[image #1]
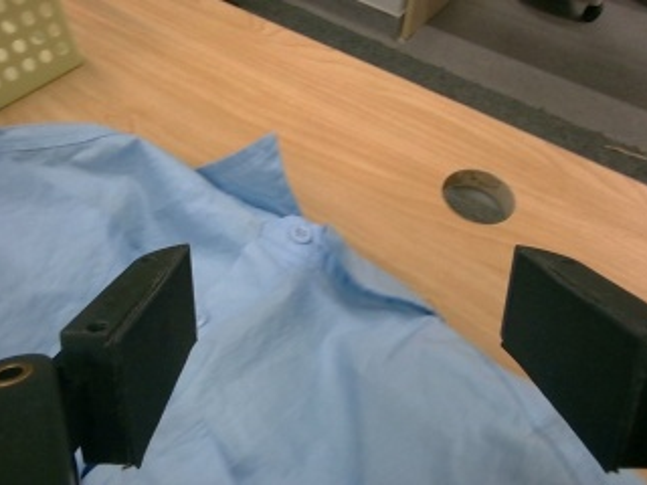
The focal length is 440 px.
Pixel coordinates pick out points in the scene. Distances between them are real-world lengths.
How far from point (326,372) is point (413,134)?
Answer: 0.221 meters
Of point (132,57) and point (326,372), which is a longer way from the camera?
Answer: Point (132,57)
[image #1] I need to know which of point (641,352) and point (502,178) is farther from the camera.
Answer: Point (502,178)
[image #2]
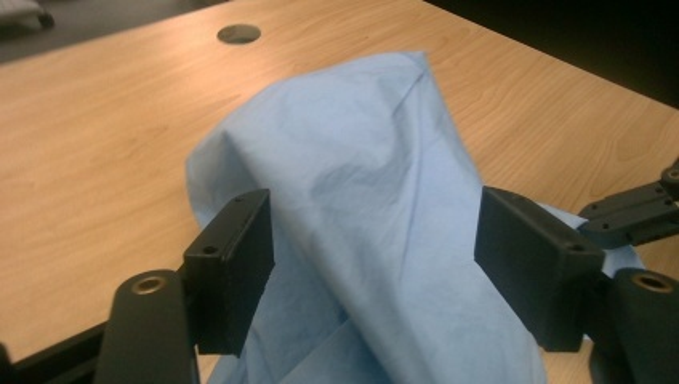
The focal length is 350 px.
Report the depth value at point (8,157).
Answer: 0.263 meters
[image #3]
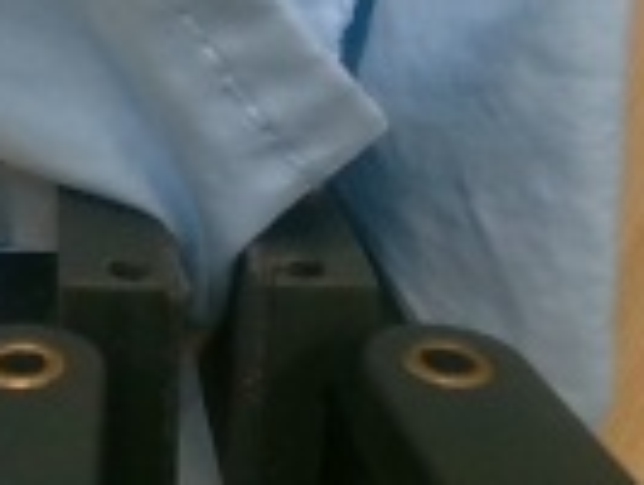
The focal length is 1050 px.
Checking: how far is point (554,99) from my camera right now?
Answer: 0.092 meters
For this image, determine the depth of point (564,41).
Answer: 0.090 meters
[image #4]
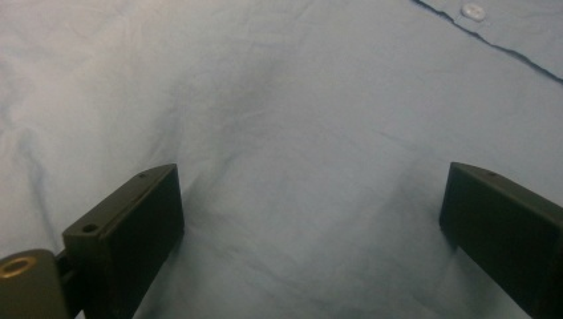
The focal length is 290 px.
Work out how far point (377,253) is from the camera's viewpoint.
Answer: 0.098 meters
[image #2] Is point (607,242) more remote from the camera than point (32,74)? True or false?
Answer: False
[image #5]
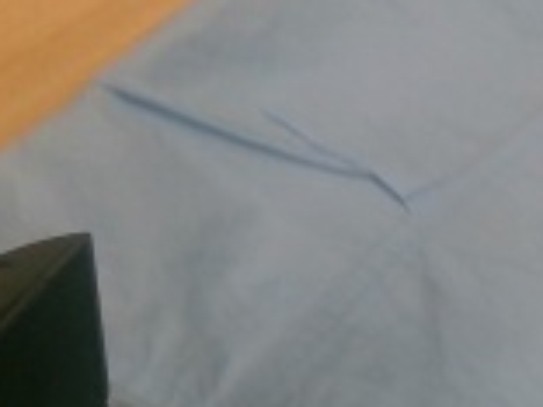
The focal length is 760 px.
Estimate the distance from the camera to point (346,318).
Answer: 0.190 meters
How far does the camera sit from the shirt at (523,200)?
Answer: 0.204 meters
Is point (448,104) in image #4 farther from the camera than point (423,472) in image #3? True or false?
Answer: True
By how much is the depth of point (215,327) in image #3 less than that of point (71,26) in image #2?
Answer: 1.473 meters
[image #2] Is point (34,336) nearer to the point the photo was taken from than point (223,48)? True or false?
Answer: True
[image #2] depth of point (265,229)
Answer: 0.093 meters
